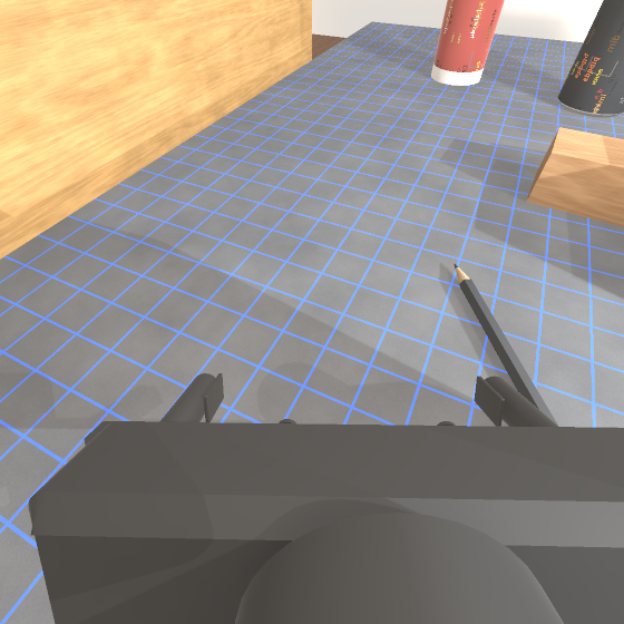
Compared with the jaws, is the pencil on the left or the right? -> Right!
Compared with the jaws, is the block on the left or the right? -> Right!
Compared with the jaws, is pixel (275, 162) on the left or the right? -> Left!
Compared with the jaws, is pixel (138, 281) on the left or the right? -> Left!
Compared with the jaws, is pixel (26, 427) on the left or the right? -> Left!
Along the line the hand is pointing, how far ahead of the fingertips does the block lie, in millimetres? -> Roughly 168 mm ahead of the tips.
